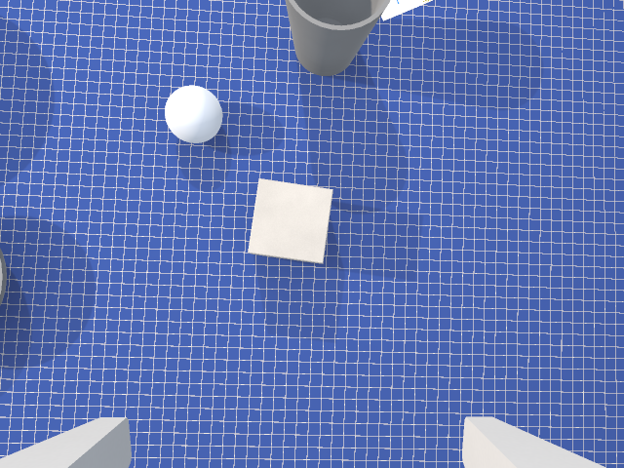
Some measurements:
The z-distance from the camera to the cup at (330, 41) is 29.3 centimeters.
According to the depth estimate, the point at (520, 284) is 36.7 centimeters from the camera.
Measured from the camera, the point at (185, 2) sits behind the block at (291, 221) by 5.9 centimeters.
